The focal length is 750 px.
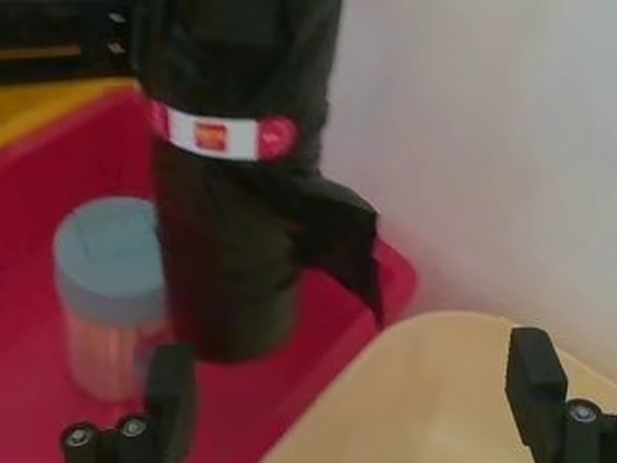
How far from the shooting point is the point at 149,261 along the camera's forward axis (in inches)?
10.92

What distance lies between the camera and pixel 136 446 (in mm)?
140

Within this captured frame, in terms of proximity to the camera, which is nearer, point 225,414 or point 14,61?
point 14,61

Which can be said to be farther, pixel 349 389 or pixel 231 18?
pixel 349 389

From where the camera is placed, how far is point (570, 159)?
0.906 feet

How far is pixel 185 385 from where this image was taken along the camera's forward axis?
160 millimetres

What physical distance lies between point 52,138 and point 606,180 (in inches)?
9.06

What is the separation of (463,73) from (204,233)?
0.146 m

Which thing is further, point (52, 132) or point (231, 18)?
point (52, 132)

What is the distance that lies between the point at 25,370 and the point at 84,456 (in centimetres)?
20.2

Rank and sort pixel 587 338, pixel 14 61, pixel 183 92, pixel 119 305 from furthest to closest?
1. pixel 587 338
2. pixel 119 305
3. pixel 183 92
4. pixel 14 61

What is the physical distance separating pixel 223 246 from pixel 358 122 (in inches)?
6.49

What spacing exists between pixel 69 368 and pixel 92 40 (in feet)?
0.748

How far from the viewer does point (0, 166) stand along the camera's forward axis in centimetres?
31.3

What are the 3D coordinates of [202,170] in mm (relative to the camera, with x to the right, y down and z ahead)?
(-24, -14, 174)

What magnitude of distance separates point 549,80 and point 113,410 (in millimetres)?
220

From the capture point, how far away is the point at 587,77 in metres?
0.255

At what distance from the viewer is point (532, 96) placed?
0.273 metres

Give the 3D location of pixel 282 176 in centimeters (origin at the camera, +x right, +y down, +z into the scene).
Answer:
(-0.6, -1.3, 18.0)

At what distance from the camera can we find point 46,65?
0.128 meters

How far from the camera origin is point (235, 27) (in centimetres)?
14.6

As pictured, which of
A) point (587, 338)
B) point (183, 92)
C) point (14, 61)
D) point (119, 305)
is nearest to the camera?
point (14, 61)

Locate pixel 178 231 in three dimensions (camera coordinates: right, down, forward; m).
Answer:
(-0.033, 0.000, 0.192)
